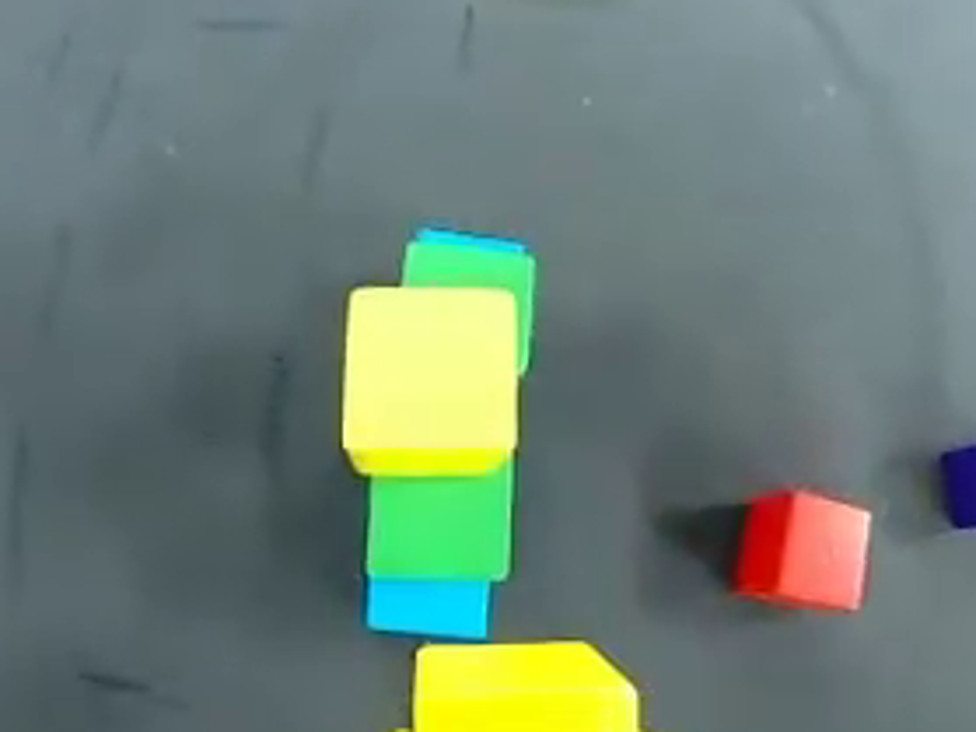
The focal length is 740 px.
Query: Which should a helper touch first if told to work through the objects from right to left in this photo, the yellow cube near <428, 411> or the red cube near <802, 537>?
Result: the red cube
Query: Which side of the red cube near <802, 537> needs a block so the yellow cube near <428, 411> can't slide sideways into it, right or left, from the camera's view?
Result: left
